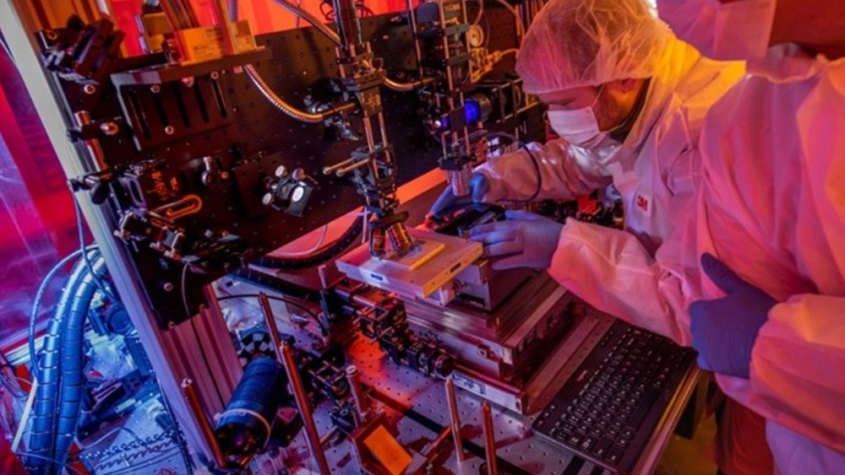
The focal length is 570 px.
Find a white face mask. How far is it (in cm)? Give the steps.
Location: (578, 125)
Endpoints: (548, 117), (607, 132)
Size in the image = sqrt((607 - 548)^2 + (132 - 117)^2) = 61 px
Real size: about 12.3 cm
Depth = focal length * real size / size in the image = 570 * 12.3 / 61 = 114.9 cm
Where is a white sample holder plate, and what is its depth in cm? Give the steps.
Location: (414, 267)
Endpoints: (341, 272), (480, 256)
Size in the image = sqrt((480 - 341)^2 + (272 - 256)^2) = 140 px
Real size: about 23.5 cm
Depth = focal length * real size / size in the image = 570 * 23.5 / 140 = 95.7 cm
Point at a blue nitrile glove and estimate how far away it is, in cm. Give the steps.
Location: (727, 321)
Endpoints: (725, 374), (730, 269)
Size in the image = sqrt((730 - 725)^2 + (374 - 269)^2) = 105 px
Real size: about 14.5 cm
Depth = focal length * real size / size in the image = 570 * 14.5 / 105 = 78.7 cm
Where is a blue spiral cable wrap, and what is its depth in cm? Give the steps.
Location: (75, 358)
Endpoints: (60, 461), (97, 255)
Size in the image = sqrt((97 - 60)^2 + (461 - 255)^2) = 209 px
Real size: about 38.3 cm
Depth = focal length * real size / size in the image = 570 * 38.3 / 209 = 104.5 cm
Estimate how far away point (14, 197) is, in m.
1.51
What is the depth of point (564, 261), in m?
1.07
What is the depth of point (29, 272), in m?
1.59
